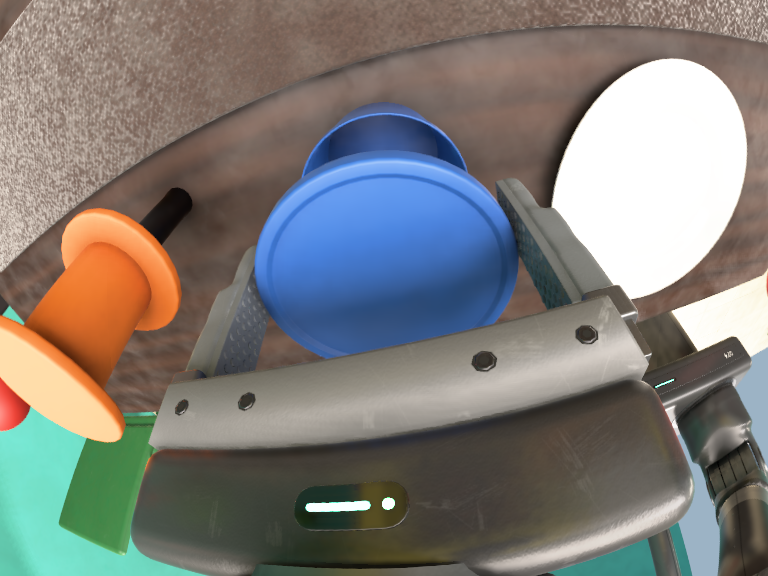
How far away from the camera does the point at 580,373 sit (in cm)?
5.4

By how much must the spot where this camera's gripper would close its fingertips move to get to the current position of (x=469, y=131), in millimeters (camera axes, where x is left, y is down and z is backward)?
(-65, -91, -87)

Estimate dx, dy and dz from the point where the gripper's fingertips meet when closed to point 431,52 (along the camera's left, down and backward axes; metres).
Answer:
(-0.034, -0.134, -0.049)

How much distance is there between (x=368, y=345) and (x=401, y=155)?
0.088 m

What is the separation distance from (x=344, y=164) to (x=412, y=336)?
0.084 m

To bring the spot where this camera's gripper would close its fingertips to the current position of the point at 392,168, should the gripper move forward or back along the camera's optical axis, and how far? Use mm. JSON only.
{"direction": "back", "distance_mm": 49}

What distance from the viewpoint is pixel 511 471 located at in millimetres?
45

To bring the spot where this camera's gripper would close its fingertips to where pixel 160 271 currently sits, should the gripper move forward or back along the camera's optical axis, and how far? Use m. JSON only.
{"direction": "forward", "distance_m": 0.030}

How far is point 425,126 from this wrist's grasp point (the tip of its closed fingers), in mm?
127

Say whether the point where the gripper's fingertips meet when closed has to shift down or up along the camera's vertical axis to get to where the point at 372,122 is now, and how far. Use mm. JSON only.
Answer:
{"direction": "up", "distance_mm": 92}

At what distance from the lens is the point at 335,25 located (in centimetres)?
17.8

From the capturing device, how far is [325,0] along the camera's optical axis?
0.546 ft

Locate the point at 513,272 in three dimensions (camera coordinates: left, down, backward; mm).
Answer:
(-51, -6, -131)

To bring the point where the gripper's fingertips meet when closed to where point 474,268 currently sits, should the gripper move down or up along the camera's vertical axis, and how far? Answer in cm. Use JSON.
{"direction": "down", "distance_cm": 1.8}

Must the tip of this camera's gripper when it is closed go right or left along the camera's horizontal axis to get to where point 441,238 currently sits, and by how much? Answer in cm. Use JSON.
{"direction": "right", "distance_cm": 2.2}

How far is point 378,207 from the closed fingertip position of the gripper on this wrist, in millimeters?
38

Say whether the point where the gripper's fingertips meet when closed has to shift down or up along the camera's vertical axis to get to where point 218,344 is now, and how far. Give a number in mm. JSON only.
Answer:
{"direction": "down", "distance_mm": 45}

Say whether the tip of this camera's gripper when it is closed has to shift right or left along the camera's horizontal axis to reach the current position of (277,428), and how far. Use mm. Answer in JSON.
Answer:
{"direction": "left", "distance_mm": 19}

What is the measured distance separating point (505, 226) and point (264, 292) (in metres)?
0.095

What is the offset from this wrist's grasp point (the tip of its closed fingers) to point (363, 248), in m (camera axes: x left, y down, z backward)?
(0.006, 0.012, 0.027)
